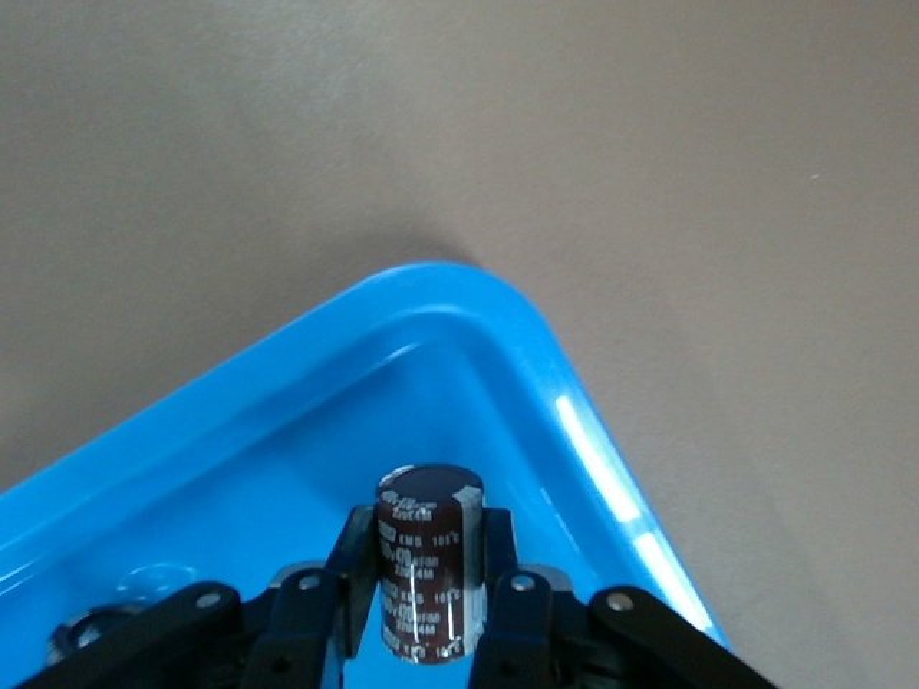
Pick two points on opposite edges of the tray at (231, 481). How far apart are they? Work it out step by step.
True size ≈ 15.7 cm
Opposite edges: (19, 486), (617, 451)
Apparent size = √((617 - 19)² + (486 - 451)²) = 599 px
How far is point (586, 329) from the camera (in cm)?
17.9
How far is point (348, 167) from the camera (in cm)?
17.1
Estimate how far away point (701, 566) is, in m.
0.19
